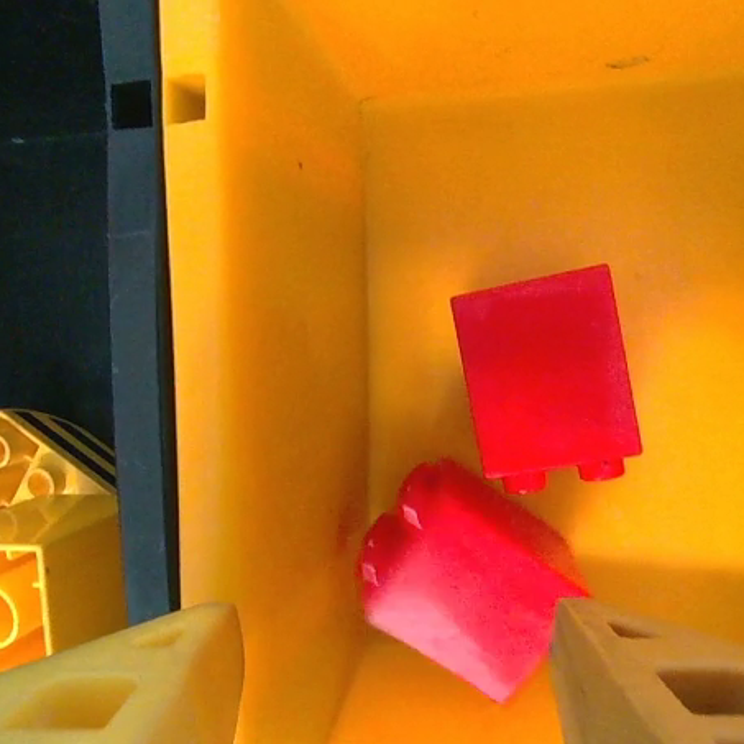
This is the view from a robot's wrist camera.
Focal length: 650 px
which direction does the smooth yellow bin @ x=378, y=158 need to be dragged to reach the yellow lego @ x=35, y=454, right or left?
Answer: left
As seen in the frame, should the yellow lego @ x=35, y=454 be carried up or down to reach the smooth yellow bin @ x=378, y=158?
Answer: up
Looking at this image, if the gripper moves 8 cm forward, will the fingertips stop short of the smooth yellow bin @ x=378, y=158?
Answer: Yes.
